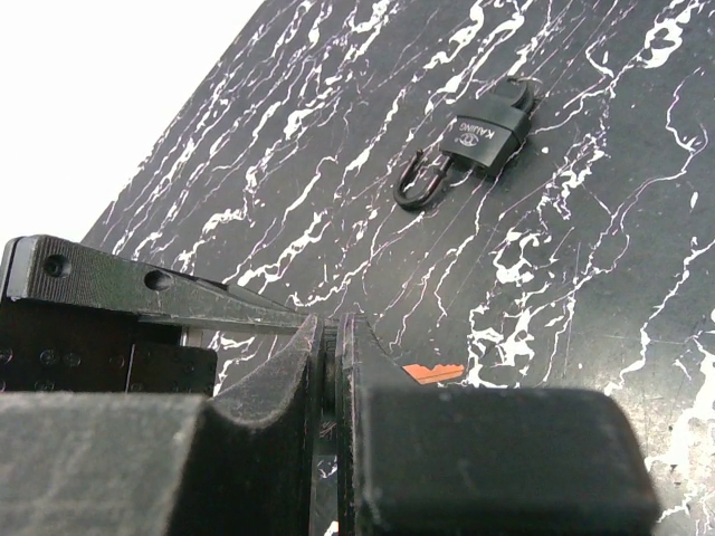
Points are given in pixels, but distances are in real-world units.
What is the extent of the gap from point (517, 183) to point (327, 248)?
0.169 meters

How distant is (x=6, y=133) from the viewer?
0.565m

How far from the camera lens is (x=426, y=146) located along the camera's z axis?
38.9 cm

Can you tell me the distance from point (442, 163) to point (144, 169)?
0.483 m

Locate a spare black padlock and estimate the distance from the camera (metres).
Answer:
(469, 151), 0.331 metres

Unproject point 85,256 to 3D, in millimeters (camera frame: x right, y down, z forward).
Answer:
(-96, -6, 153)

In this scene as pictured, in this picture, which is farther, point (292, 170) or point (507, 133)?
point (292, 170)

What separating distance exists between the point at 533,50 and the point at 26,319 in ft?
1.319

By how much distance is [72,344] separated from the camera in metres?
0.162

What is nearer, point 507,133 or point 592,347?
point 592,347

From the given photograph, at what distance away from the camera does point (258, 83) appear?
57.6 cm

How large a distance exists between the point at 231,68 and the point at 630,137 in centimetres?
53.5

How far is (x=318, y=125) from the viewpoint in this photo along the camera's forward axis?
1.564ft

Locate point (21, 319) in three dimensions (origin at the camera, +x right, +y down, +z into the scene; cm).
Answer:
(-11.5, 1.6, 14.8)

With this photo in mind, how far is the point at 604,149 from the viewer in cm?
30.7

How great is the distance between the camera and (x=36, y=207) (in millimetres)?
623

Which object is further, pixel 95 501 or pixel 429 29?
pixel 429 29

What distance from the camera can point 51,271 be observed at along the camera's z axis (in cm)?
14.9
